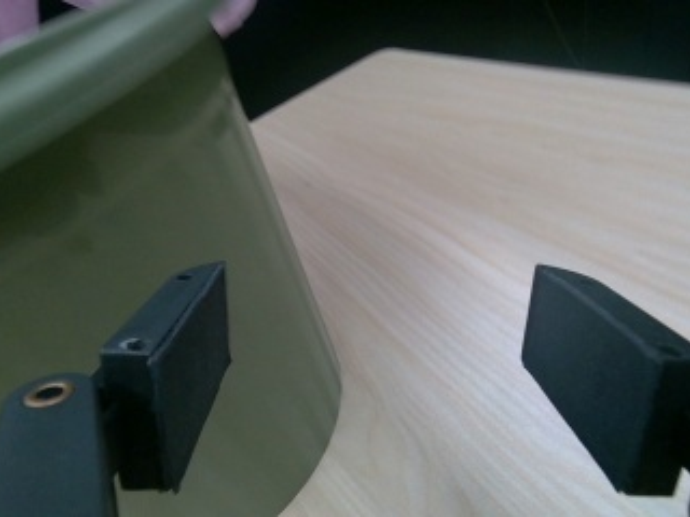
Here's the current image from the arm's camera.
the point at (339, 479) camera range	21.7 centimeters.
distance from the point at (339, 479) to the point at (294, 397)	4.8 centimeters.
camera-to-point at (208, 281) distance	9.1 centimeters.
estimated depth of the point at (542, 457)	19.7 centimeters.
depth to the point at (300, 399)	20.9 centimeters.
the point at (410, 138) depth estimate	42.9 centimeters.
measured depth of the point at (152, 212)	13.2 centimeters.
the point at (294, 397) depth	20.4 centimeters.
